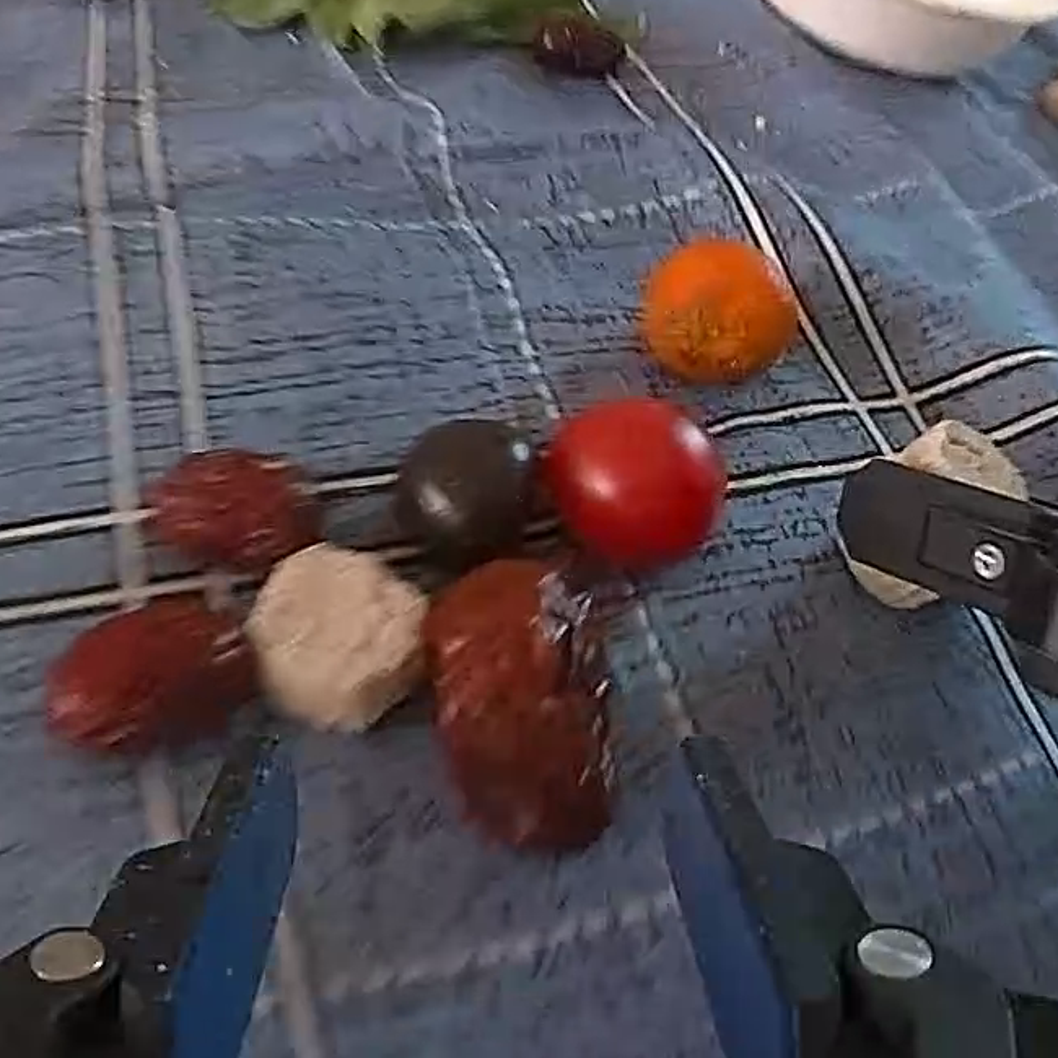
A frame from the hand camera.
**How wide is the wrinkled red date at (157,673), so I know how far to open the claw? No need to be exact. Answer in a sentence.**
The true width of the wrinkled red date at (157,673) is 2 cm.

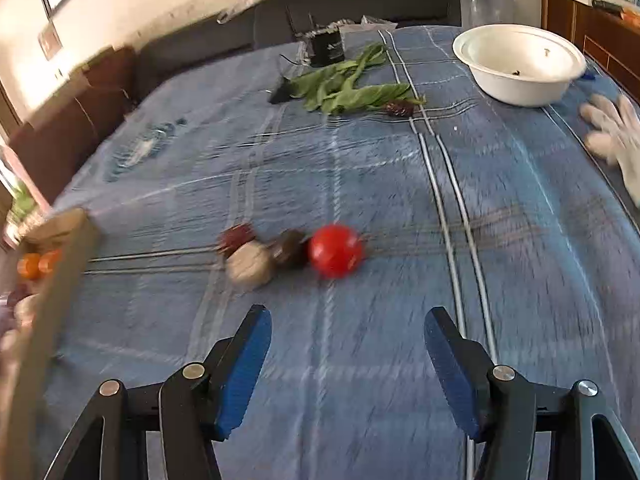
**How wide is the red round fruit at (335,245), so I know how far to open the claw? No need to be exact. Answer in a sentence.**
The true width of the red round fruit at (335,245) is 3 cm.

